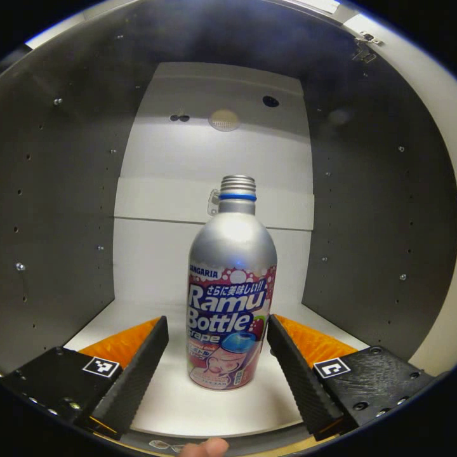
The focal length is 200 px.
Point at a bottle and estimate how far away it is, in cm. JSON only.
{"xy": [233, 251], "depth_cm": 10.5}
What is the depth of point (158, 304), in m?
0.307
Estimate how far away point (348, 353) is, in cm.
7.8
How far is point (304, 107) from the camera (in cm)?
34.7
